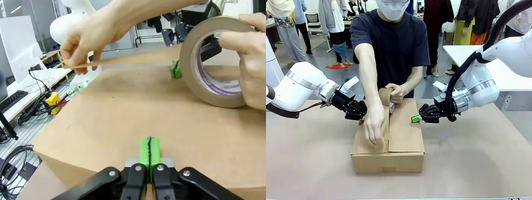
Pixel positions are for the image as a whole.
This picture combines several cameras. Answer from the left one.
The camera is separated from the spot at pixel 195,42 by 0.18 meters.
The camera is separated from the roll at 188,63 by 0.19 meters.
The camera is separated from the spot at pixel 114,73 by 0.35 meters.
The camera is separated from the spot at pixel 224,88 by 0.21 meters.
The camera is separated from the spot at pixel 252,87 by 0.14 meters.
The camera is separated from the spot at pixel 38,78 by 1.02 meters.
